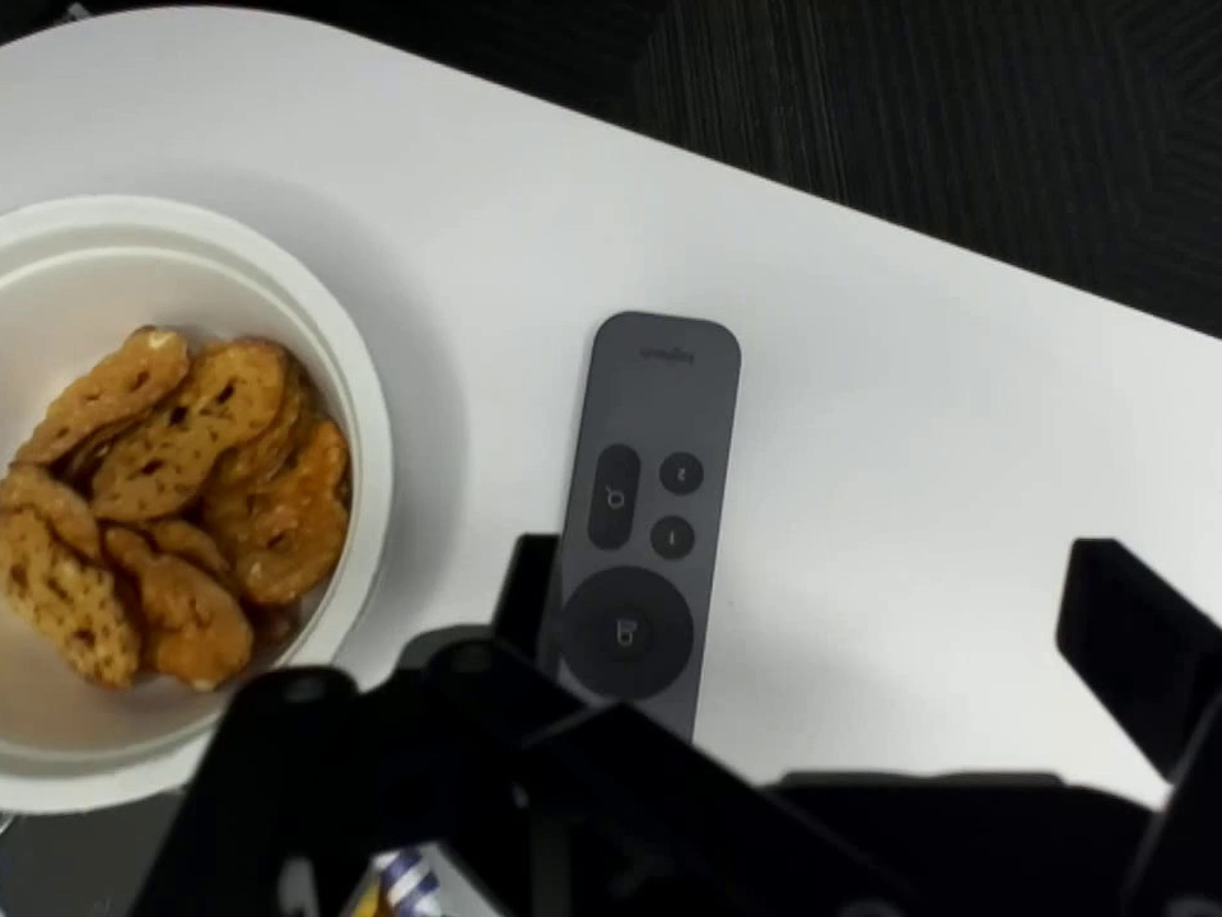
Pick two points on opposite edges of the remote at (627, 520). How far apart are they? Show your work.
Actual span ≈ 4.6 cm
Opposite edges: (565, 511), (717, 533)
Span in the image = √((717 - 565)² + (533 - 511)²) = 154 px
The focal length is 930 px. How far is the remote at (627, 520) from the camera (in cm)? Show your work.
Distance = focal length × actual span / span in the image = 930 × 4.6 / 154 = 27.8 cm
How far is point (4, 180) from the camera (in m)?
0.305
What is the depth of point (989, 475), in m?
0.284
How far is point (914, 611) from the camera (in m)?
0.278
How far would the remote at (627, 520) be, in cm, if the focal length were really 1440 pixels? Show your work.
Distance = focal length × actual span / span in the image = 1440 × 4.6 / 154 = 43.0 cm
